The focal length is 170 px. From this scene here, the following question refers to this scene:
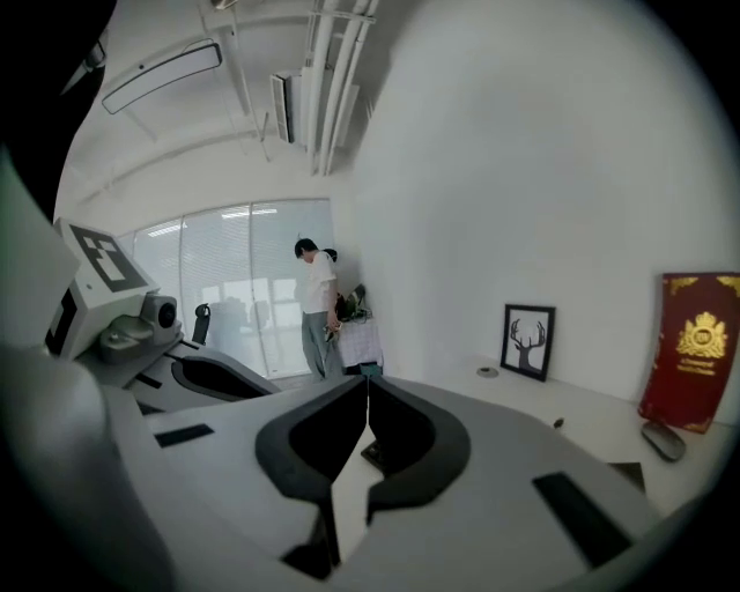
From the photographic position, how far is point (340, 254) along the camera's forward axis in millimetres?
2311

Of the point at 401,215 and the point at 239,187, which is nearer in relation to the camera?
the point at 401,215

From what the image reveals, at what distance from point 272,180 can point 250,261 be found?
46.84 inches

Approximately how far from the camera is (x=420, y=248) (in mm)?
885

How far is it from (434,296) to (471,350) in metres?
0.31

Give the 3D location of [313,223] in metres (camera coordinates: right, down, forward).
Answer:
(-0.792, -0.954, 2.245)

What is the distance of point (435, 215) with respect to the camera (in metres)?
0.73

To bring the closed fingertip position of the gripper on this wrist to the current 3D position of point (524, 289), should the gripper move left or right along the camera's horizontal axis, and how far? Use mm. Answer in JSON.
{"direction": "right", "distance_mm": 436}

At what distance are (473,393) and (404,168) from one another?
1142 millimetres

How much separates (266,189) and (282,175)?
1.020 feet

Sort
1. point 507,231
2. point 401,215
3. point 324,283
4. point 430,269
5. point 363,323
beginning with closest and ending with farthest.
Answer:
point 507,231
point 430,269
point 401,215
point 324,283
point 363,323

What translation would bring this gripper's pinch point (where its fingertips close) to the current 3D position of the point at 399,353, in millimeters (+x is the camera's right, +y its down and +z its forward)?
(223, 413, 1189)

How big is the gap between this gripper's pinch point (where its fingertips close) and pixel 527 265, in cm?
52.8

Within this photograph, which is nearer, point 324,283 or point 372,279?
point 324,283

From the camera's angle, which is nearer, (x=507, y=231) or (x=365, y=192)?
(x=507, y=231)

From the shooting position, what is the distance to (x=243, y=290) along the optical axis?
195.8 cm

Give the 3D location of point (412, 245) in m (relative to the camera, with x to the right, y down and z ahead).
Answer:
(0.232, -0.270, 0.962)

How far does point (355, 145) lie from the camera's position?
6.064ft

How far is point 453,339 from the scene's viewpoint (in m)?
0.71

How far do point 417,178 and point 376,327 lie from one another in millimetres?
1362

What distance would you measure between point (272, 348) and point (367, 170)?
2386 mm

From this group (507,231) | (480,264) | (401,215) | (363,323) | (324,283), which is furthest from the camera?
(363,323)

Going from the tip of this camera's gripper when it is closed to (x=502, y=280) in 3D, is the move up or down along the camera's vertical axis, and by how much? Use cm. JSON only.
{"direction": "up", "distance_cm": 9.2}

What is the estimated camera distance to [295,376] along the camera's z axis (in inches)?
82.95

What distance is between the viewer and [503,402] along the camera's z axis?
0.980ft

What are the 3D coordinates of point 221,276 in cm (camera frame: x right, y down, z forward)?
(-195.8, -20.9, 186.2)

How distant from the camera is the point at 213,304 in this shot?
1.82 m
